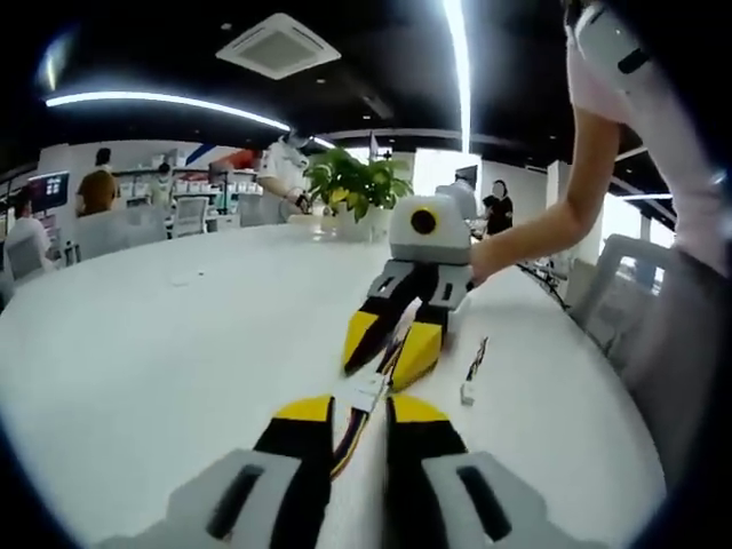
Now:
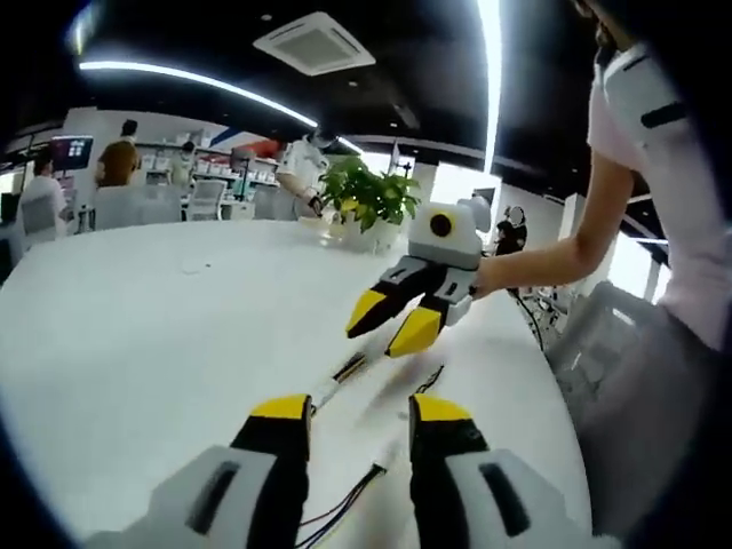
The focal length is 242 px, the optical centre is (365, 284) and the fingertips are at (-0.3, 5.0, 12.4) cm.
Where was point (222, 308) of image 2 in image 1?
[222, 316]
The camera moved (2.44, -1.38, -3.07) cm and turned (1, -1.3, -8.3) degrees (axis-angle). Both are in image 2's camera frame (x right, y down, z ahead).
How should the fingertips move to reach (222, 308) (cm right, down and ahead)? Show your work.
Match in image 1: (222, 316)
Lens distortion: too large to triangulate
Depth ≈ 25.7 cm
Right of the camera ≈ -17.4 cm
Down from the camera ≈ 2.9 cm
From the fingertips = (right, down, depth) − fingertips = (-17.4, 2.9, 25.7) − (-0.3, 5.0, 12.4) = (-17.1, -2.1, 13.3) cm
Between the fingers? no
